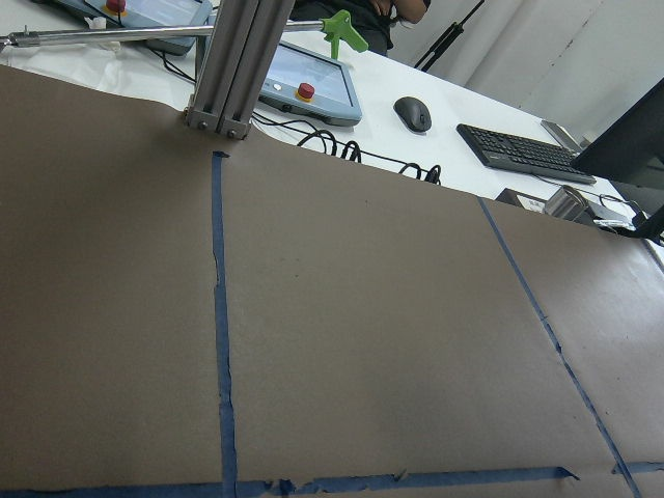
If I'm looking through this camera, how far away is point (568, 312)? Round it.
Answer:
Somewhere near 58 cm.
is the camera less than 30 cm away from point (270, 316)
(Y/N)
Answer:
N
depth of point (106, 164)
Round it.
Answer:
Close to 43 cm.
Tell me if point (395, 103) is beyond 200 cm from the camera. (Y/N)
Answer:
N
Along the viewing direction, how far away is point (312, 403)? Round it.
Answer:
The camera is 37 cm from point (312, 403).
